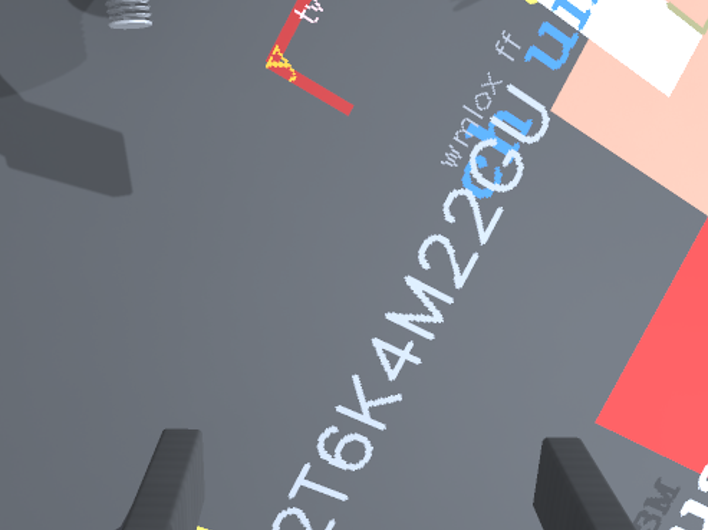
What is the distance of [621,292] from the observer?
0.254 m

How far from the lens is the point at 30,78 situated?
0.592ft

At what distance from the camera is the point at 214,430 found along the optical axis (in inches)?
8.57

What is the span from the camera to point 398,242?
22.3 cm

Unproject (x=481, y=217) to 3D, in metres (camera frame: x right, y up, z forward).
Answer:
(0.045, 0.017, 0.230)

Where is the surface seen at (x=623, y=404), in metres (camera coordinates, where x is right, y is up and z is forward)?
(0.106, -0.055, 0.265)

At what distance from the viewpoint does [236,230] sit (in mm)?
206

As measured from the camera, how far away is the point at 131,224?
0.197 m

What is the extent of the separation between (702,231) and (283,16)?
18.0 cm

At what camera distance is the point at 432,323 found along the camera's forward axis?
0.765 feet

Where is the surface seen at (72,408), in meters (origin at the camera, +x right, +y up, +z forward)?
(-0.088, -0.045, 0.203)

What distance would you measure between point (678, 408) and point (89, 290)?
0.231 meters

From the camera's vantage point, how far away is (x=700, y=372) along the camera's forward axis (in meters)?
0.273

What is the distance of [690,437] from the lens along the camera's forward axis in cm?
27.8
